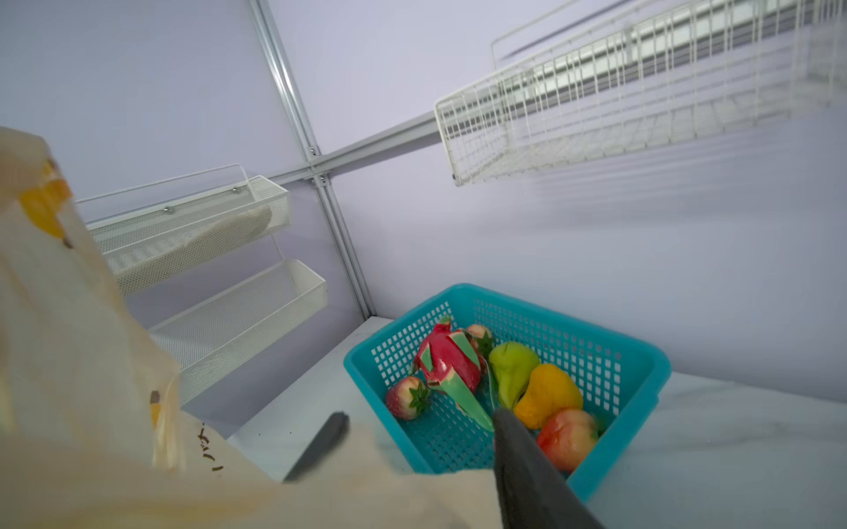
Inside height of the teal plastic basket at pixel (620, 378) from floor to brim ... 102 millimeters
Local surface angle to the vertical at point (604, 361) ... 14°
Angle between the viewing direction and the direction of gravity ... 70°
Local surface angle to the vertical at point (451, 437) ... 87°
